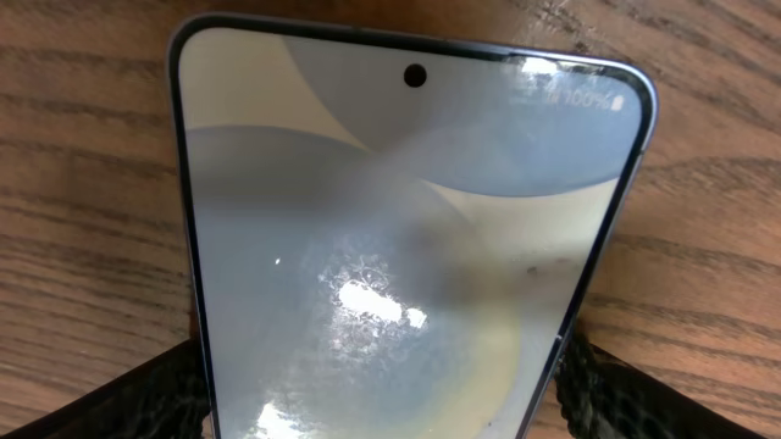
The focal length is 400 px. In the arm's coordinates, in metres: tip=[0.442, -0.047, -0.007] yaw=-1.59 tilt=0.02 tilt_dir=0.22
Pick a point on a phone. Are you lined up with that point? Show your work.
Phone: at (408, 165)
Going straight down, the gripper lands at: (387, 360)
Error right in the picture ≈ 0.003 m
Error up in the picture ≈ 0.051 m
Picture right, in the arm's axes = (cos(yaw), sin(yaw)) = (cos(-1.59), sin(-1.59)) = (-0.019, -1.000)
Picture up, in the arm's axes = (-sin(yaw), cos(yaw)) = (1.000, -0.019)
Move = error right · picture right + error up · picture up = 0.003 · (-0.019, -1.000) + 0.051 · (1.000, -0.019) = (0.051, -0.004) m
Goal = tip + move = (0.442, -0.047) + (0.051, -0.004) = (0.493, -0.051) m
Length of the move = √(0.051² + (-0.004)²) = 0.051 m
Lined up (within 0.02 m)? 0.051 ≥ 0.02, so no
